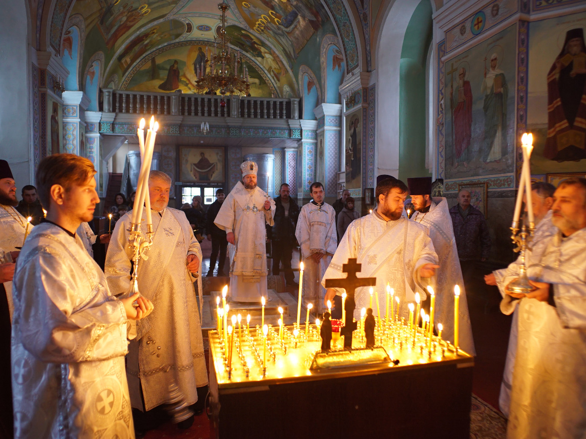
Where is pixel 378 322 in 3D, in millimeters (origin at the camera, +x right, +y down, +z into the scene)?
(483, 587, 2335)

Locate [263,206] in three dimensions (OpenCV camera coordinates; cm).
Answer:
(-44, -19, 594)

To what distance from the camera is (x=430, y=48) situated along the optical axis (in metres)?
9.62

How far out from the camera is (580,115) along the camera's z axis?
201 inches

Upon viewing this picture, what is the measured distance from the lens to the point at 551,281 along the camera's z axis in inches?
84.3

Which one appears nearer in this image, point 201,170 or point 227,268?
point 227,268

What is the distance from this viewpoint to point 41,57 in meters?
7.98

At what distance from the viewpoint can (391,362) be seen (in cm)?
176

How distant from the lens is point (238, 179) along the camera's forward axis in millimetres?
17579

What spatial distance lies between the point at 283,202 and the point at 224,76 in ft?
18.8

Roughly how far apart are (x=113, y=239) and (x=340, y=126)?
39.7 ft

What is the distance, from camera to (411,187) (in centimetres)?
419

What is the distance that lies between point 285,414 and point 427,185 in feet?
10.4

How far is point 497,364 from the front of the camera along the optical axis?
3955 millimetres

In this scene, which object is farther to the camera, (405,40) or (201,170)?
(201,170)

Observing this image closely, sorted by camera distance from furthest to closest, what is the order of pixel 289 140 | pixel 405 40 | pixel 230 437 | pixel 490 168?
1. pixel 289 140
2. pixel 405 40
3. pixel 490 168
4. pixel 230 437

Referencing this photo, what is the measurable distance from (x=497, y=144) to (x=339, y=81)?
8173 millimetres

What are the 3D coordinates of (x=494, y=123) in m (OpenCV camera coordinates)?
(2.82, -1.35, 5.80)

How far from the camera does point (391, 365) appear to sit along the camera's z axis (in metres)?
1.75

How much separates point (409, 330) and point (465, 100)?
5.10m

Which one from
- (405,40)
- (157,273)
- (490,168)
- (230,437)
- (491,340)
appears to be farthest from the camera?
(405,40)

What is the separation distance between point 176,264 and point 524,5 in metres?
5.48

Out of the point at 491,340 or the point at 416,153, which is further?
the point at 416,153
